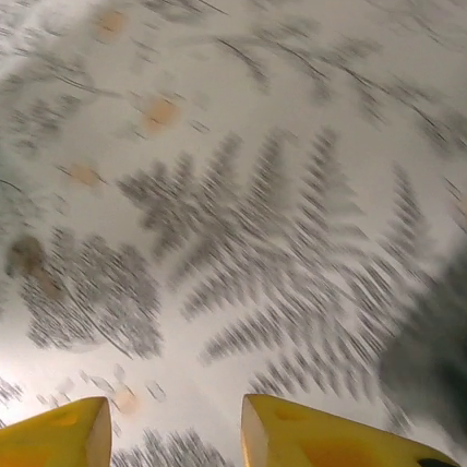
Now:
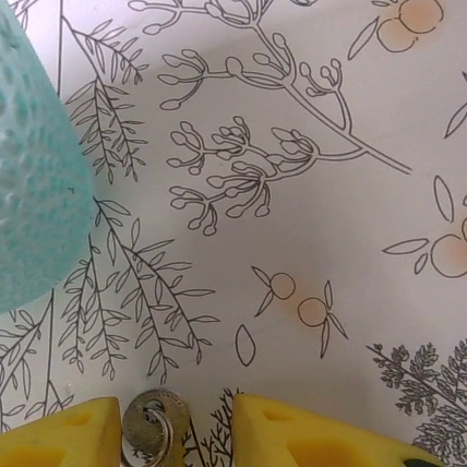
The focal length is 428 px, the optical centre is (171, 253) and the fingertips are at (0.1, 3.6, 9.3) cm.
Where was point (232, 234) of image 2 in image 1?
[46, 155]
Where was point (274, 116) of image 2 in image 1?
[56, 93]
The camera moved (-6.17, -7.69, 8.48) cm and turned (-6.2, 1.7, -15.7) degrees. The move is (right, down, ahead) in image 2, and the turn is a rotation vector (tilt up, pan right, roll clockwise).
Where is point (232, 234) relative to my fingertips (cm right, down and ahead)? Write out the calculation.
Same point in image 1: (46, 155)
Lens distortion: small
Without the rotation = (46, 155) rotated by (6.2, -1.7, 15.7) degrees = (67, 71)
Disparity in x = 67 - 232 = -165 px
Pixels from centre = 67 - 171 = -104 px
Depth = (focal length · move right - pixels from centre · move ahead) / disparity = (428 · (-6.17) - (-104) · 8.48) / (-165) = (-2640.76 - (-881.92)) / (-165) = -1758.84 / (-165) = 10.7 cm
Right of the camera = (x - centre x) · depth / focal length = (232 - 171) · 10.7 / 428 = 1.5 cm
Down from the camera = (y - centre y) · depth / focal length = (234 - 253) · 10.7 / 428 = -0.5 cm
Offset = (right, down, depth) - fingertips = (1.5, -0.5, 10.7) - (0.1, 3.6, 9.3) = (1.4, -4.1, 1.4) cm
Between the fingers? no
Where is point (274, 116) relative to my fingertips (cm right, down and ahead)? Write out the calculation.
Same point in image 1: (56, 93)
Lens distortion: small
Without the rotation = (56, 93) rotated by (6.2, -1.7, 15.7) degrees = (93, 8)
Disparity in x = 93 - 274 = -181 px
Pixels from centre = 93 - 171 = -78 px
Depth = (focal length · move right - pixels from centre · move ahead) / disparity = (428 · (-6.17) - (-78) · 8.48) / (-181) = (-2640.76 - (-661.44)) / (-181) = -1979.32 / (-181) = 10.9 cm
Right of the camera = (x - centre x) · depth / focal length = (274 - 171) · 10.9 / 428 = 2.6 cm
Down from the camera = (y - centre y) · depth / focal length = (116 - 253) · 10.9 / 428 = -3.5 cm
Offset = (right, down, depth) - fingertips = (2.6, -3.5, 10.9) - (0.1, 3.6, 9.3) = (2.5, -7.1, 1.6) cm
Between the fingers? no
